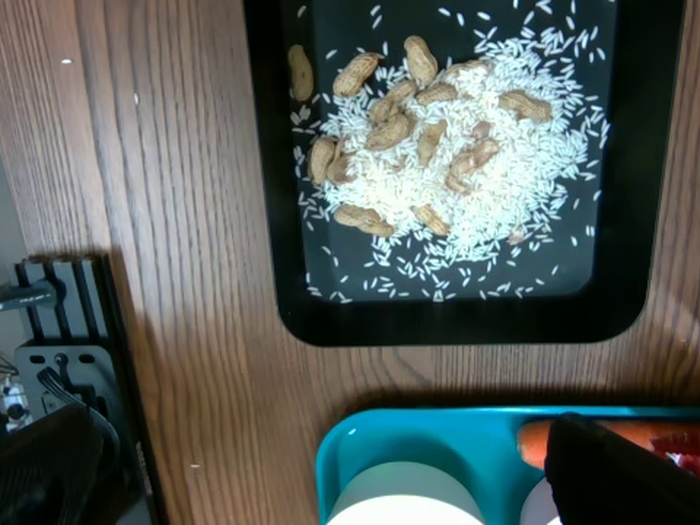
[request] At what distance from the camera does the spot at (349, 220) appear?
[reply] about 27.4 centimeters
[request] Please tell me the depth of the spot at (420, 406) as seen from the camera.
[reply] about 30.2 centimeters
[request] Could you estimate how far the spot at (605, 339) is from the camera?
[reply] about 24.7 centimeters
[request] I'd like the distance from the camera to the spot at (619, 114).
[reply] about 24.6 centimeters
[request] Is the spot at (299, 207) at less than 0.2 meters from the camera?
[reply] no
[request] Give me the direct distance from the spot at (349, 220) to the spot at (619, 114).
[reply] about 14.8 centimeters
